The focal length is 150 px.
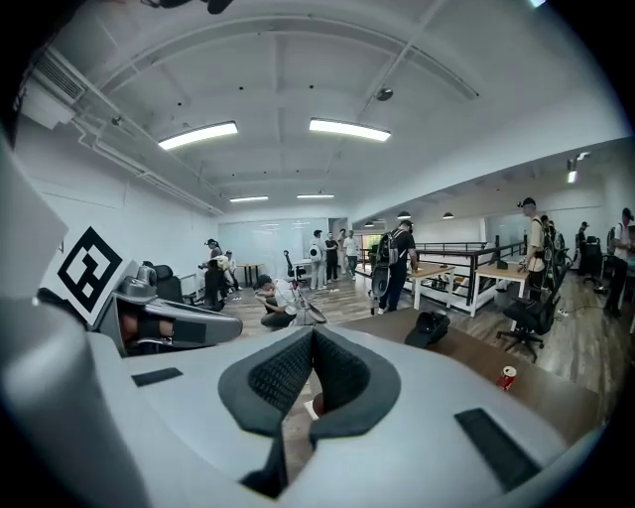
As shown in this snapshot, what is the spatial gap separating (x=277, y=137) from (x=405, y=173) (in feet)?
9.838

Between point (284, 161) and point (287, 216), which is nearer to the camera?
point (284, 161)

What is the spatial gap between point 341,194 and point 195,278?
5.609 metres

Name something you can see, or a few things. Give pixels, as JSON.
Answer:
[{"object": "table", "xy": [476, 363]}]

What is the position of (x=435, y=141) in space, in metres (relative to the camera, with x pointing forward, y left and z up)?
(1.976, -2.229, 2.055)

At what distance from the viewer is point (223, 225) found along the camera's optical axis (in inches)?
188.23

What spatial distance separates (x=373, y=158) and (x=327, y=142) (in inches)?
59.24

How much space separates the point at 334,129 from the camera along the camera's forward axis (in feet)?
5.555

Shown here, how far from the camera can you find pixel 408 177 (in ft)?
9.459

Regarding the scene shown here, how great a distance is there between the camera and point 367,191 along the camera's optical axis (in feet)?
15.192

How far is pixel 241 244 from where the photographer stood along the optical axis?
4.902 m

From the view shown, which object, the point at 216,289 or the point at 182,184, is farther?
the point at 182,184

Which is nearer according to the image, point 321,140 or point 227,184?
point 321,140

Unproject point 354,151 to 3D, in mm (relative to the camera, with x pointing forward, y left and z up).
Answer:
(3441, -1021, 2622)

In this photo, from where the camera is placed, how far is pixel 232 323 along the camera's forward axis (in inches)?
5.63

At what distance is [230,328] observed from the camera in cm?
13.9

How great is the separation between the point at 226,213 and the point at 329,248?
386.6 cm

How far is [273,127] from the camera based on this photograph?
2.451 m
